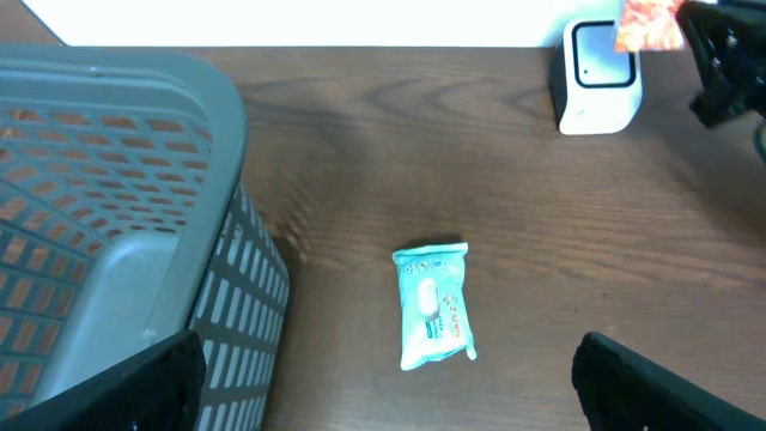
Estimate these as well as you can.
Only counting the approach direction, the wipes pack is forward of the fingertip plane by 229 mm.
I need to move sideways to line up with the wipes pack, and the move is 52 mm to the right.
